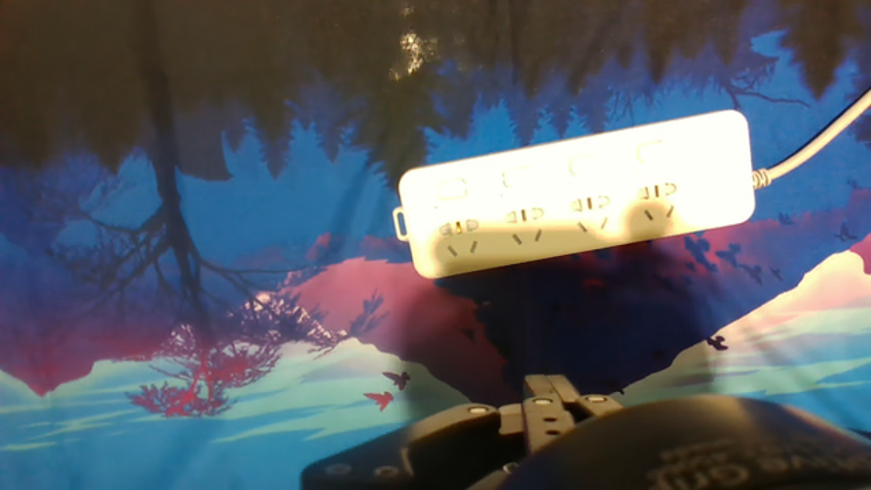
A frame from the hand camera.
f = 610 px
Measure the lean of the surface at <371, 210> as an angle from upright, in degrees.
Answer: ~90°.
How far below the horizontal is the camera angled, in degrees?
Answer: ~80°.
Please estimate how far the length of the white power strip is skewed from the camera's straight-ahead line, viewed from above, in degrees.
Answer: ~80°.
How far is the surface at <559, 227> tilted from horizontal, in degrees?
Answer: ~2°.
